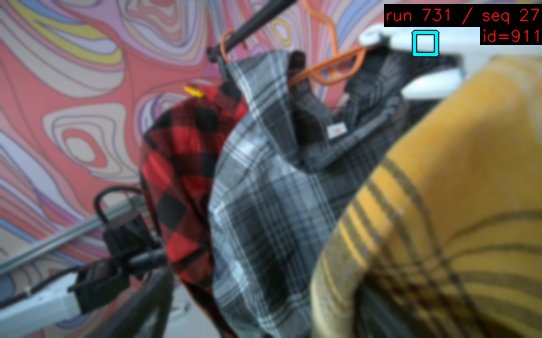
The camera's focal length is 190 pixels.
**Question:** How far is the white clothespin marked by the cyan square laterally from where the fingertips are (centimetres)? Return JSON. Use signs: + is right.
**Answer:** {"right_cm": 9.3}

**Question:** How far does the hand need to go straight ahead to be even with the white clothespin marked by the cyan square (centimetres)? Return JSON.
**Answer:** {"estimate_cm": 6.5}

